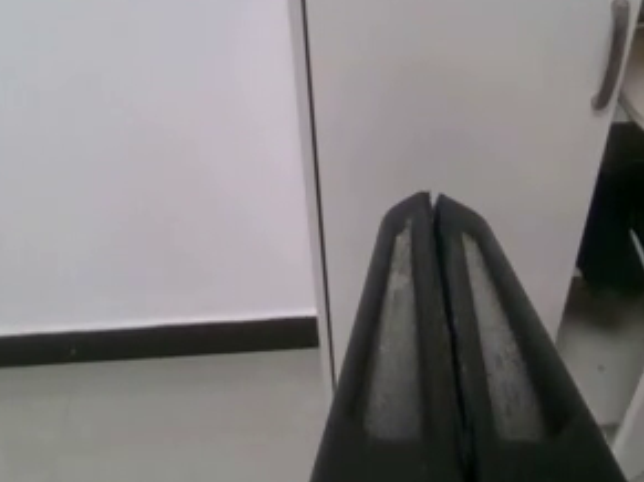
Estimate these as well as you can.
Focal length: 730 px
**Question:** distance the black slippers seen at [631, 253] and the point at [383, 80]
Measure in millimetres.
**Answer:** 377 millimetres

**Question:** Between the point at [100, 292] and the point at [120, 127], what's the distance, in millimetres?
**Answer:** 258 millimetres

**Question:** Order the point at [567, 69] and the black slippers seen at [631, 253] by distance to the camera: which is closest?
**Answer:** the point at [567, 69]

**Question:** Give me the depth of the point at [164, 7]. Measure in millimetres.
**Answer:** 686 millimetres

**Question:** I'm wondering how far the point at [308, 281] is from the point at [100, 430]. Measure in millimetres.
**Answer:** 329 millimetres

**Question:** Looking at this photo, what's the depth of the point at [383, 80], in millimetres?
**Answer:** 462 millimetres

**Question:** Compute the norm of the vector from the point at [567, 69] to the point at [164, 7]. Measure in millimetres.
**Answer:** 390 millimetres

